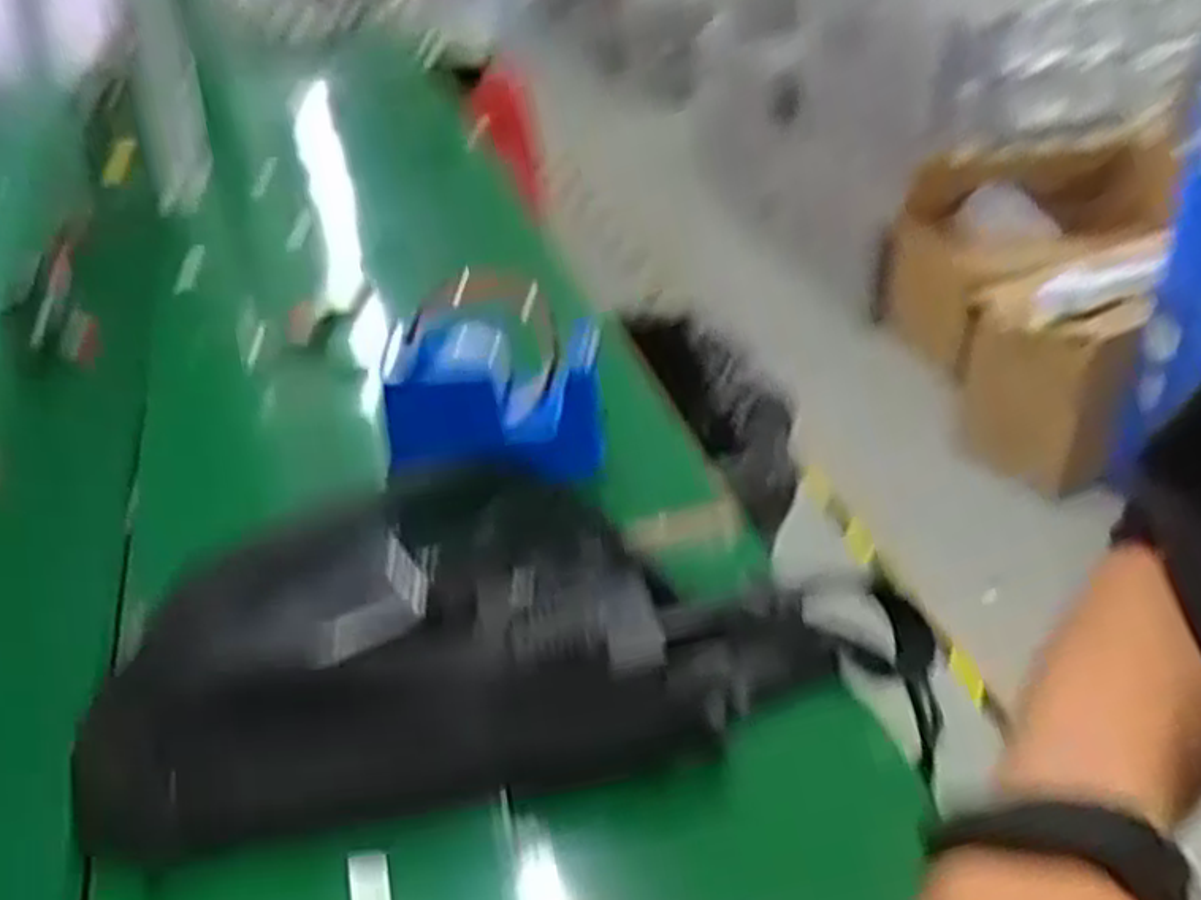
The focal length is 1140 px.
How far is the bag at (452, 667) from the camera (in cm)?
52.7
